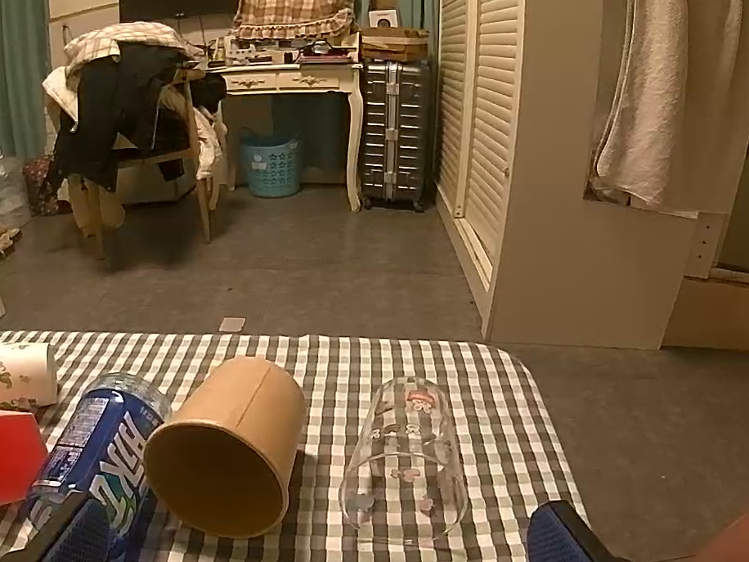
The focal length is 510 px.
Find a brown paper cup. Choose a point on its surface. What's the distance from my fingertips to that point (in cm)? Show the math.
Where the fingertips would meet: pixel (326, 492), depth ≈ 12.9 cm
Brown paper cup: pixel (218, 463), depth ≈ 32.5 cm
Forward = object depth - fingertip depth = 32.5 - 12.9 = 19.6 cm
Right of the fingertips ≈ -7.0 cm
Down from the fingertips ≈ 3.7 cm
Total distance = sqrt(forward^2 + right^2 + down^2) = sqrt(19.6^2 + (-7.0)^2 + 3.7^2) = 21.1 cm
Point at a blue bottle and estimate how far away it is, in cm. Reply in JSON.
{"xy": [96, 456], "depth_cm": 26.7}
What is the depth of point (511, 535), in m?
0.30
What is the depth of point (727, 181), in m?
1.03
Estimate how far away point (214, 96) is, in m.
1.84
